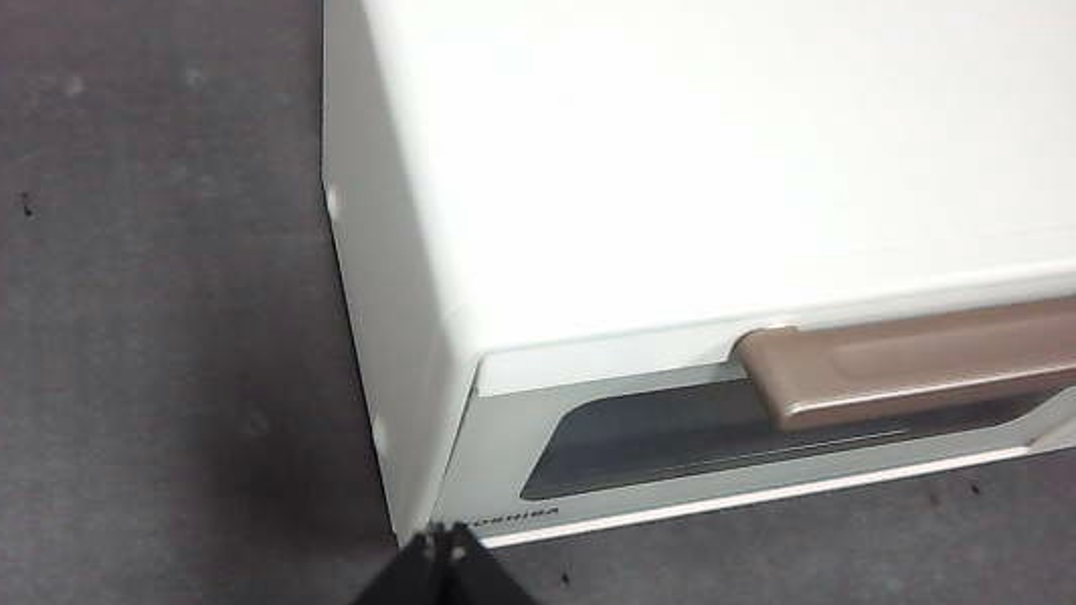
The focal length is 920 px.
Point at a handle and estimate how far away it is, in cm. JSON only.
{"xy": [862, 373], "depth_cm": 24.4}
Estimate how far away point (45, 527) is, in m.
0.395
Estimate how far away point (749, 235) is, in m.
0.248
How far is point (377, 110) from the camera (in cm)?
28.3
